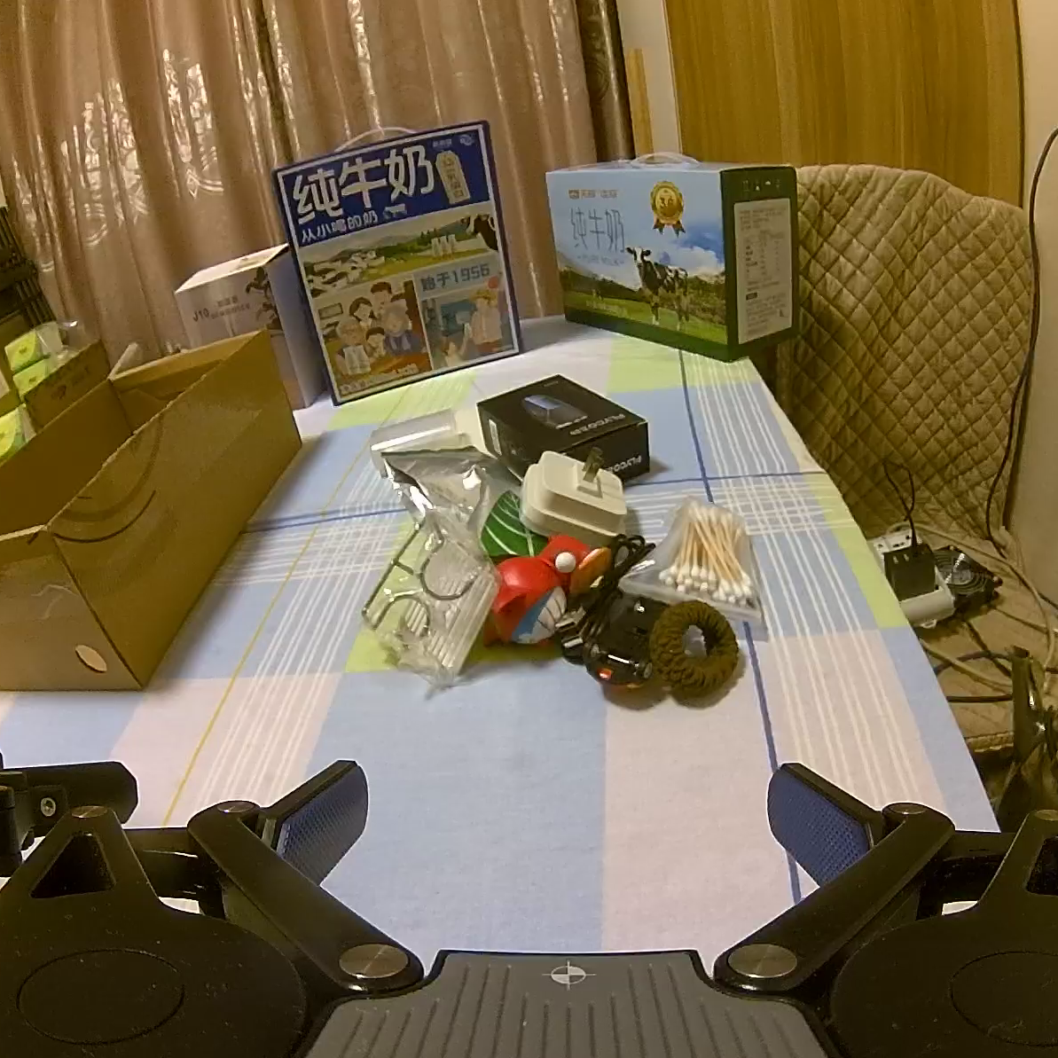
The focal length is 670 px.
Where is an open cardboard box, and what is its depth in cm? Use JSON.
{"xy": [99, 530], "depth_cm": 32.9}
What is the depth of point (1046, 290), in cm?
66.0
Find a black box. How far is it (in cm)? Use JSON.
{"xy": [565, 428], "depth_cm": 45.9}
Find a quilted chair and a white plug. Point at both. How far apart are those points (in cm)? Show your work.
Quilted chair: at (906, 353), depth ≈ 75.8 cm
White plug: at (574, 504), depth ≈ 38.9 cm
Offset in the image plane ≈ 53.0 cm
Depth offset = 75.8 − 38.9 = 36.9 cm
Total distance = √(offset in the image plane² + depth offset²) = √(53.0² + 36.9²) = 64.6 cm
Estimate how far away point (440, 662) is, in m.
0.340
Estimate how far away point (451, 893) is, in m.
0.249
